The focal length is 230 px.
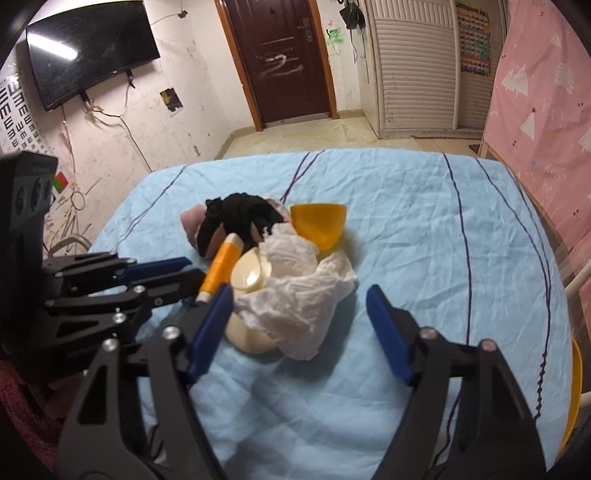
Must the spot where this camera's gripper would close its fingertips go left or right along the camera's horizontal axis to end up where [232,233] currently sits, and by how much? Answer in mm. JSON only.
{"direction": "left", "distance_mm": 52}

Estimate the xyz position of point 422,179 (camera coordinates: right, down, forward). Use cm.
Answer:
(11.9, -5.2, 19.3)

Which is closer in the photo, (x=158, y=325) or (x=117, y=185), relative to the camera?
(x=158, y=325)

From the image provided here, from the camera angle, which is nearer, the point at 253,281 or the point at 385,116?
the point at 253,281

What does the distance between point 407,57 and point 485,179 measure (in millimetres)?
1683

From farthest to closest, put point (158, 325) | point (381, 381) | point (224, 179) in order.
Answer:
point (224, 179), point (158, 325), point (381, 381)

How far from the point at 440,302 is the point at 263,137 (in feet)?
7.62

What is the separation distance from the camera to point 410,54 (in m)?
1.13

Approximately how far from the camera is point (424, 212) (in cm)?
17.1

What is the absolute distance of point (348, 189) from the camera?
208 mm

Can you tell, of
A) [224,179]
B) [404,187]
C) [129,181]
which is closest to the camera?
[404,187]

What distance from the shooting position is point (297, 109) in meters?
2.17

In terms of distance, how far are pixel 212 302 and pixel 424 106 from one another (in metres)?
2.02

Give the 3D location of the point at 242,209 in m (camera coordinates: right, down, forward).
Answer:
(-0.043, -0.018, 0.167)

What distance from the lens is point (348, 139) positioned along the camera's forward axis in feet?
5.95

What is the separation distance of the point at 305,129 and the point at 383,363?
226.6 cm

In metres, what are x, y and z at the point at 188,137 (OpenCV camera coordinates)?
(-0.872, -0.749, 1.526)

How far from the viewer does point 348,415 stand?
9.0cm

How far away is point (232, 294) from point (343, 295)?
2.37 inches

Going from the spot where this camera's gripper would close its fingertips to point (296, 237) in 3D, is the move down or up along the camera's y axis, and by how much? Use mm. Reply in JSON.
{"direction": "up", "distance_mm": 33}

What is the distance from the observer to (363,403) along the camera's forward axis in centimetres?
9.3

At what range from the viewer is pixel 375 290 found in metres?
0.11

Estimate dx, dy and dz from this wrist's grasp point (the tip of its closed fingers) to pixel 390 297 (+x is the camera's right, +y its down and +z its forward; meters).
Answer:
(0.057, 0.005, 0.004)

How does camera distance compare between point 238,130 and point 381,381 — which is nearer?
point 381,381

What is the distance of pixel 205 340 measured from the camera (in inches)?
2.89

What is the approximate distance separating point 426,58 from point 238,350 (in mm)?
1977

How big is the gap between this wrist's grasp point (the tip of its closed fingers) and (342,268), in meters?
0.03
